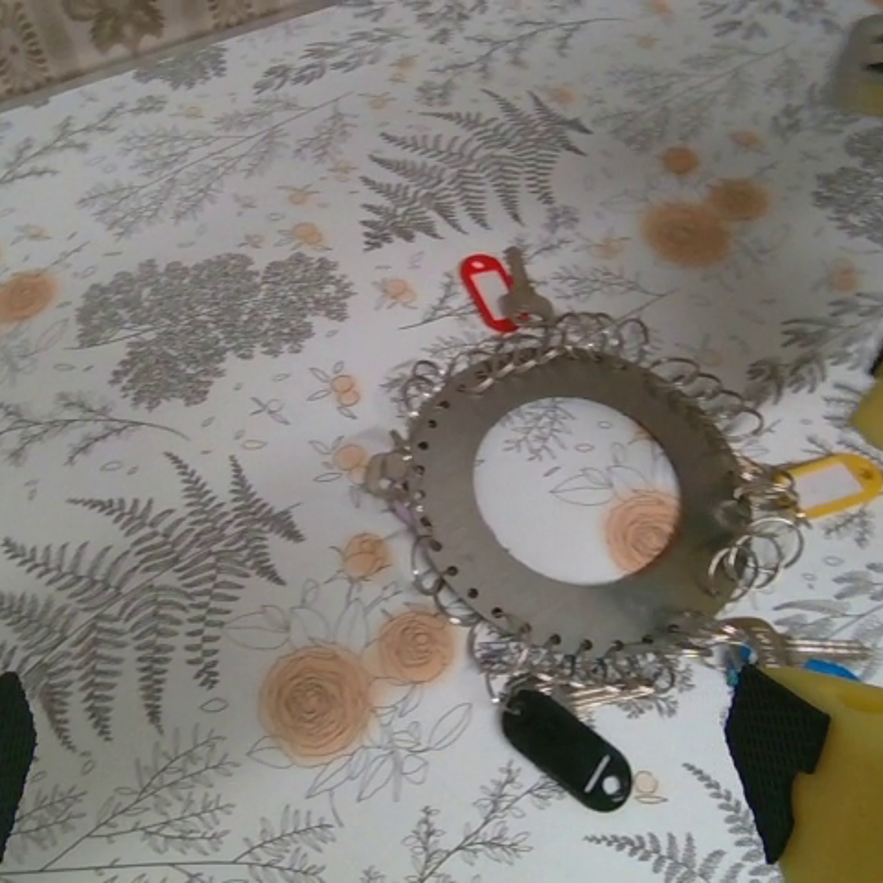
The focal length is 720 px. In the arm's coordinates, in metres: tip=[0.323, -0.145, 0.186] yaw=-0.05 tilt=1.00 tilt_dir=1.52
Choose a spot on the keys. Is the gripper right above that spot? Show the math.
Keys: pixel (607, 696)
Going straight down, the gripper lands at: (378, 811)
Gap right in the picture ≈ 0.083 m
Gap up in the picture ≈ 0.037 m
Picture right, in the arm's axes = (cos(yaw), sin(yaw)) = (cos(-0.05), sin(-0.05)) = (0.999, -0.050)
Picture up, in the arm's axes = (-sin(yaw), cos(yaw)) = (0.050, 0.999)
Move = gap right × picture right + gap up × picture up = 0.083 × (0.999, -0.050) + 0.037 × (0.050, 0.999) = (0.085, 0.033) m
Target = tip + move = (0.323, -0.145) + (0.085, 0.033) = (0.408, -0.112) m
Distance to move = √(0.085² + 0.033²) = 0.091 m
Lined up (within 0.02 m)? 0.091 ≥ 0.02, so no
